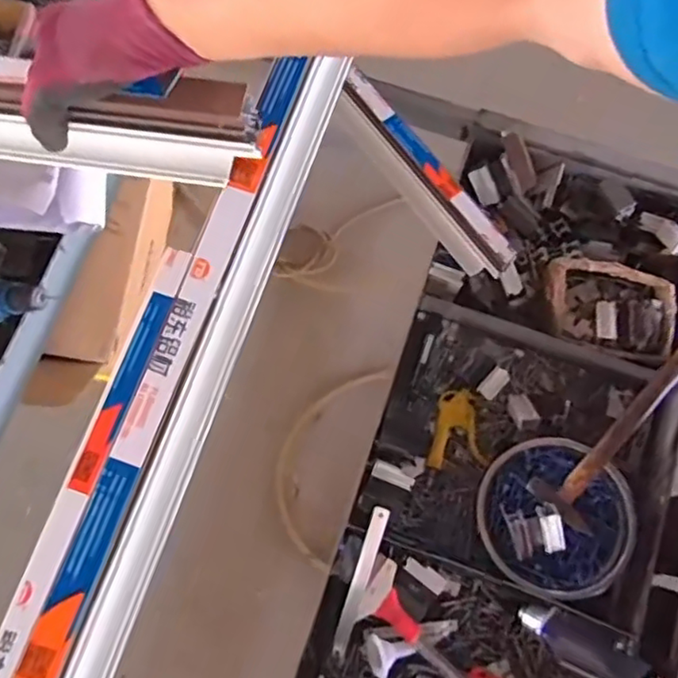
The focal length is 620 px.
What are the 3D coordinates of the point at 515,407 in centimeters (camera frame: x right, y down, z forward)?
(26.0, 10.2, 92.8)

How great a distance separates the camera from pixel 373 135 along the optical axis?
900 millimetres

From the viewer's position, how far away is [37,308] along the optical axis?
2.770 ft

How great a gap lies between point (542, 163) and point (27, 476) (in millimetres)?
1173

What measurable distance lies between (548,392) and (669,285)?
23.1cm

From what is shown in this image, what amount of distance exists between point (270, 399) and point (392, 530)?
0.673m

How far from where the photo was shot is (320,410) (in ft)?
4.716

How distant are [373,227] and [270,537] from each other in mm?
757

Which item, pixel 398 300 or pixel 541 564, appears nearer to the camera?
pixel 541 564

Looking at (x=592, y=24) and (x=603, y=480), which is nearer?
(x=592, y=24)

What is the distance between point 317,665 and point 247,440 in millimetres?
699

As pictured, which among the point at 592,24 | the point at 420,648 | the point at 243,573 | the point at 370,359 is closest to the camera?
the point at 592,24

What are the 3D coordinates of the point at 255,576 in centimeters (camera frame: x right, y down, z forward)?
(-18.6, 52.9, 138.5)

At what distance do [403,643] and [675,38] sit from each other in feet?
2.559

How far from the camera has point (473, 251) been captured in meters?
0.903

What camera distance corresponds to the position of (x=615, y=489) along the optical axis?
2.851ft

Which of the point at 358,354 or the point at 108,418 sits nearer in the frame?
the point at 108,418

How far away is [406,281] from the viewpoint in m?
1.487

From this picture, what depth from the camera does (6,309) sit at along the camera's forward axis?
0.856 metres

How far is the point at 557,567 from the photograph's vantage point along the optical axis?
86.1 centimetres

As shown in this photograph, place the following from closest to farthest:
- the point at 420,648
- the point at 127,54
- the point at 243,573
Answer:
the point at 127,54, the point at 420,648, the point at 243,573

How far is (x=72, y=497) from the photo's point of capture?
430mm

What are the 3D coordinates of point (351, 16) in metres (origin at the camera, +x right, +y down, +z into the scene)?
(0.007, -0.185, 0.358)
